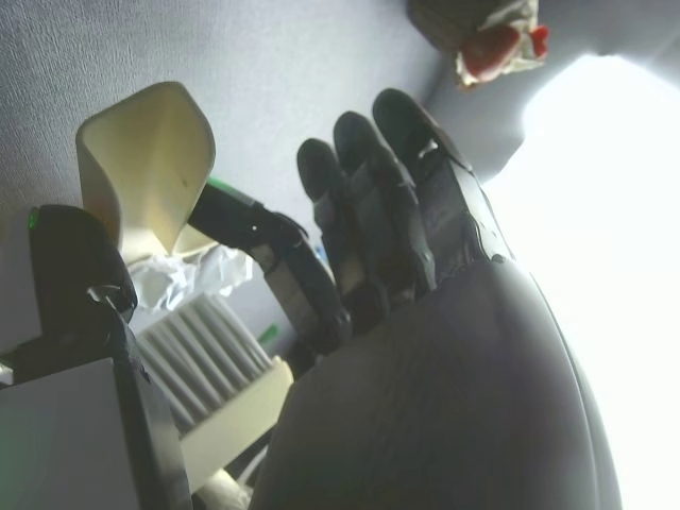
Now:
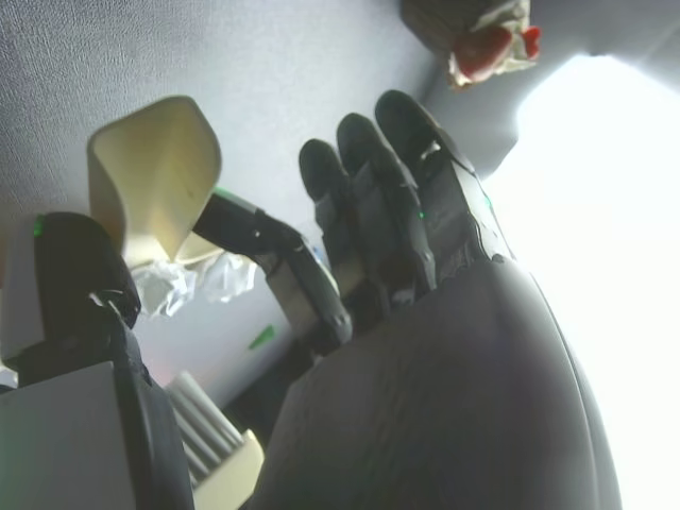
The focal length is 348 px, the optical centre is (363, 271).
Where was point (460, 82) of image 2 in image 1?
[467, 81]
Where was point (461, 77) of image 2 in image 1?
[468, 76]
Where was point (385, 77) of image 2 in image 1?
[390, 76]
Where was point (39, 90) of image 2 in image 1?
[48, 89]
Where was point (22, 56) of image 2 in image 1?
[31, 55]
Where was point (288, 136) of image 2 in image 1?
[294, 135]
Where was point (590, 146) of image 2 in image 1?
[596, 146]
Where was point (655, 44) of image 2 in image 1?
[663, 44]
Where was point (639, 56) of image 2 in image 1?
[646, 57]
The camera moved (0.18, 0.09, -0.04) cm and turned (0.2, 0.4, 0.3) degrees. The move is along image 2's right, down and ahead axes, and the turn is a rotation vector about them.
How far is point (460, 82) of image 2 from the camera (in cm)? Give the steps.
Match in image 1: (467, 81)
Lens distortion: small
Corrected for the turn = (467, 81) rotated by (-0.2, -0.4, -0.3) degrees = (463, 82)
Parallax in x = 463 − 460 = 3 px, too small to triangulate
Depth ≈ 21.9 cm
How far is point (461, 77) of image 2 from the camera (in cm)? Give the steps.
Match in image 1: (468, 76)
Lens distortion: small
Corrected for the turn = (468, 76) rotated by (-0.2, -0.4, -0.3) degrees = (464, 77)
Parallax in x = 464 − 461 = 3 px, too small to triangulate
Depth ≈ 21.4 cm
